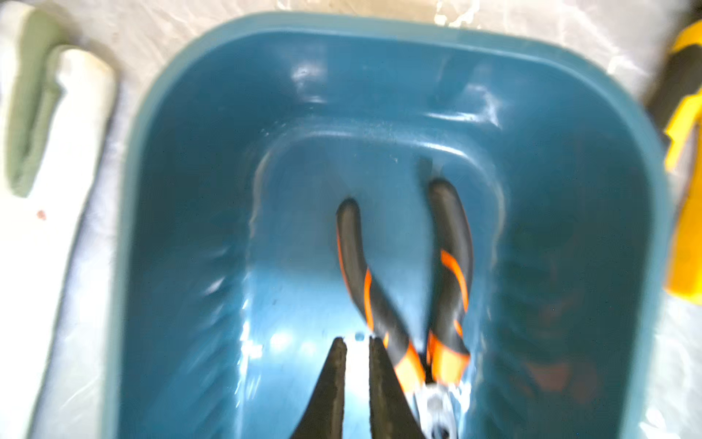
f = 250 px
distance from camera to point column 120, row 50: 139 mm
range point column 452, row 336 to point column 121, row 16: 242 mm
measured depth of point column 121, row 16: 138 mm
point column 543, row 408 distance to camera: 102 mm
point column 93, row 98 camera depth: 133 mm
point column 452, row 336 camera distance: 120 mm
